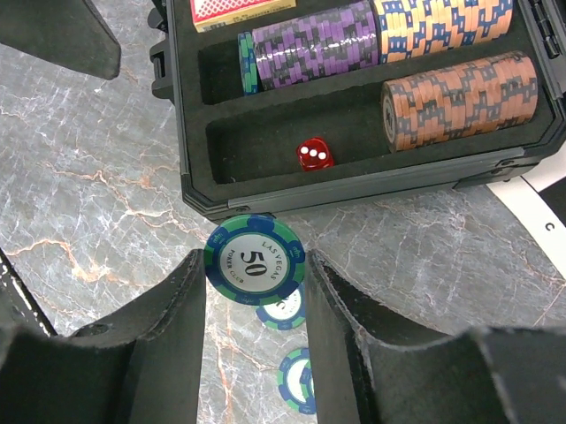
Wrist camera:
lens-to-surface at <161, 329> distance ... 7 centimeters.
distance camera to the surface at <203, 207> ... 22 centimeters.
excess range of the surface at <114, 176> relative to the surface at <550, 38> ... 10 centimeters.
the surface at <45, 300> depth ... 30 centimeters.
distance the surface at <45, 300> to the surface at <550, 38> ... 38 centimeters.
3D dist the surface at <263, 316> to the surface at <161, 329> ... 19 centimeters.
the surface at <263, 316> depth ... 26 centimeters.
